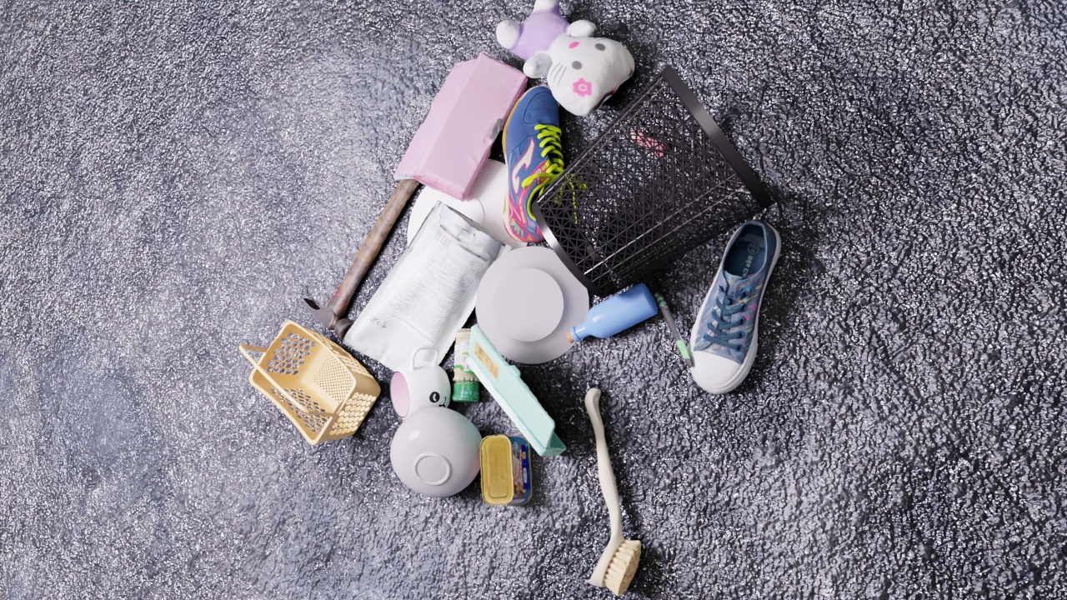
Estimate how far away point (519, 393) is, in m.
1.035
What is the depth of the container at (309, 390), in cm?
120.2
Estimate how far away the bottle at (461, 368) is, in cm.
115.5
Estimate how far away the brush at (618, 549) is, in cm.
102.3
